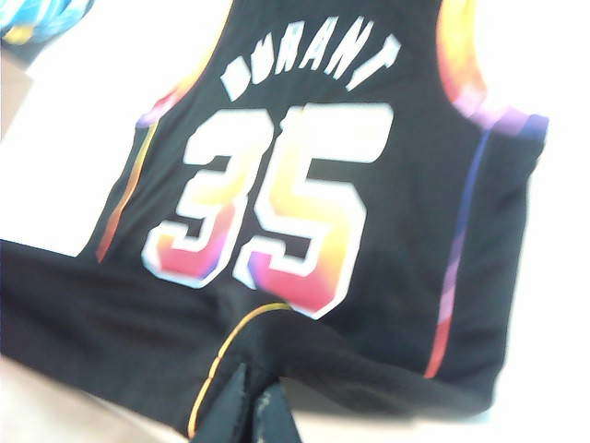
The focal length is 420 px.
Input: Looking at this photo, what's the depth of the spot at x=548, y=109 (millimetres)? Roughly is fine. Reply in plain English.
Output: The spot at x=548, y=109 sits about 288 mm away.
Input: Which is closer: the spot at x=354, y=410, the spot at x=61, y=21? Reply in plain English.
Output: The spot at x=354, y=410, I think.
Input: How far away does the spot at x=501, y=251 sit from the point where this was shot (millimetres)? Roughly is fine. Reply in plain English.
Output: That's 274 mm.
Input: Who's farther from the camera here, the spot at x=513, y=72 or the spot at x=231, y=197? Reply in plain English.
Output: The spot at x=231, y=197, by depth.
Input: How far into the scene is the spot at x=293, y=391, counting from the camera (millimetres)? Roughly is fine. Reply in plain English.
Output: About 309 mm from the camera.
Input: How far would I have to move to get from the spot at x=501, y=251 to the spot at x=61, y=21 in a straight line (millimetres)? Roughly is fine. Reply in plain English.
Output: My estimate is 764 mm.
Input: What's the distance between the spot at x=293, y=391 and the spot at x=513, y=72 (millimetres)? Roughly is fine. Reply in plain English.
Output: ~283 mm
